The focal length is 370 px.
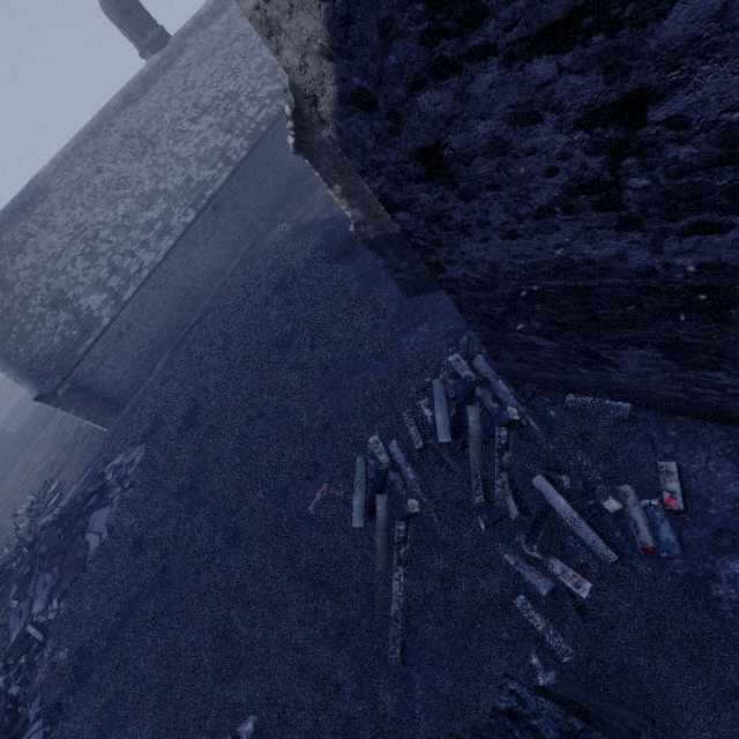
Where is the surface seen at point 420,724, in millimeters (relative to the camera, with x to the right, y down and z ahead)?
(600, 4148, 4316)

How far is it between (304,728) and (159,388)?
47.7ft

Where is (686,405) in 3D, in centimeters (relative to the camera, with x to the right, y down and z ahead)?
(354, 41, 412)

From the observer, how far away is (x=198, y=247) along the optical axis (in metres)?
20.0

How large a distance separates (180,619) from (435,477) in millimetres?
5899

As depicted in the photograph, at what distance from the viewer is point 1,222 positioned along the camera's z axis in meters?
19.5

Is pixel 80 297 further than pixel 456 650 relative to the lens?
Yes

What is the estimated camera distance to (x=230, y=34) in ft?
75.9

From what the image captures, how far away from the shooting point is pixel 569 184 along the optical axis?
2.51 m

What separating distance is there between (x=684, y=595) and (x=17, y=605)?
18116 millimetres

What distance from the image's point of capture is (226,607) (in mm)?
6645

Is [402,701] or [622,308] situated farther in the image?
[402,701]

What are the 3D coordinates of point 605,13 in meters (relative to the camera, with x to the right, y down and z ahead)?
(1.09, -1.64, 1.70)

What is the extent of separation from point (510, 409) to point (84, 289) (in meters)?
21.4

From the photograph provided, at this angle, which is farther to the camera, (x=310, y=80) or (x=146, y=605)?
(x=146, y=605)

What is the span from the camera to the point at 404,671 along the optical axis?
4.71 meters

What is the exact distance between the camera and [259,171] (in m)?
21.3

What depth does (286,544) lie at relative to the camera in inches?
263

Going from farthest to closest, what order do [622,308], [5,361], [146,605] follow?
1. [5,361]
2. [146,605]
3. [622,308]

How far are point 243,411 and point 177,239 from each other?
13.6 meters

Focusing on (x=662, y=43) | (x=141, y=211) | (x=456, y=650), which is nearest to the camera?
(x=662, y=43)

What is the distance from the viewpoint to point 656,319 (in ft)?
10.4

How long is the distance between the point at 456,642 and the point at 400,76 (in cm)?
571
